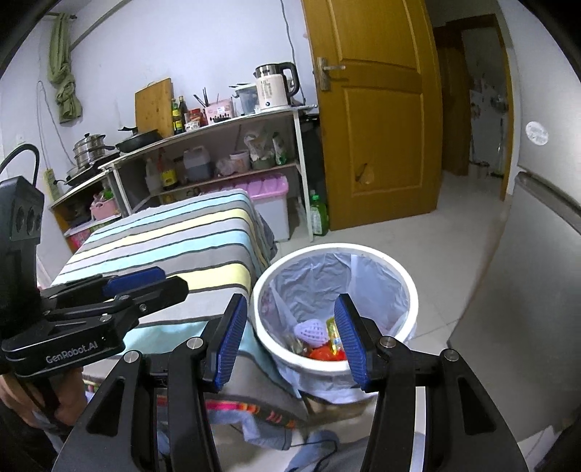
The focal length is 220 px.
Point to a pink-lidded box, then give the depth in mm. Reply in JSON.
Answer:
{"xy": [267, 189], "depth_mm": 1140}

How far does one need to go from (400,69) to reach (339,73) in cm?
38.2

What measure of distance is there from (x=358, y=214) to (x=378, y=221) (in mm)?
156

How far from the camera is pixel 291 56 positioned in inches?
41.17

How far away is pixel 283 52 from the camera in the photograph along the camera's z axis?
40.31 inches

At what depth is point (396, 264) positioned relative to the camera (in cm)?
33.0

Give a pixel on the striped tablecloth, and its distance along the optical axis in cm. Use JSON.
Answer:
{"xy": [174, 240], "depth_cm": 41.7}

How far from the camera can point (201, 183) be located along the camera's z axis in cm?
126.3

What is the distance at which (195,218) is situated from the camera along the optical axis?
49.1cm

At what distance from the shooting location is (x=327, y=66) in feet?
2.652

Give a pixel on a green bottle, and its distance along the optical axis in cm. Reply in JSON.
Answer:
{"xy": [318, 216], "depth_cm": 121.4}

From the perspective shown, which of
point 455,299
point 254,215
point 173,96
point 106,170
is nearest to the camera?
point 254,215

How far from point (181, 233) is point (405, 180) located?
4.146 ft

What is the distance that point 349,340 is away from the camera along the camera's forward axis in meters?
0.087

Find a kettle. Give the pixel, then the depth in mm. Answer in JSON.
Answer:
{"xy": [274, 89], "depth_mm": 803}

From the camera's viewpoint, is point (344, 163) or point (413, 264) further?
point (344, 163)

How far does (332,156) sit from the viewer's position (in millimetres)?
1080

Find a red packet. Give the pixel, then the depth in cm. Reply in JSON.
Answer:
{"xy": [321, 353], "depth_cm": 33.4}

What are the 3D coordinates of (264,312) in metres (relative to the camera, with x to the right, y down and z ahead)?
(-0.037, 0.102, 0.323)

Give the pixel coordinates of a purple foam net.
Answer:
(311, 330)

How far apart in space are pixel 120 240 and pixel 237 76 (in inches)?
48.09

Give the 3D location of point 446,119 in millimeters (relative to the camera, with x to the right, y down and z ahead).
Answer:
(1719, -1358, 1711)

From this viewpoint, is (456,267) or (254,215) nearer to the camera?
(254,215)
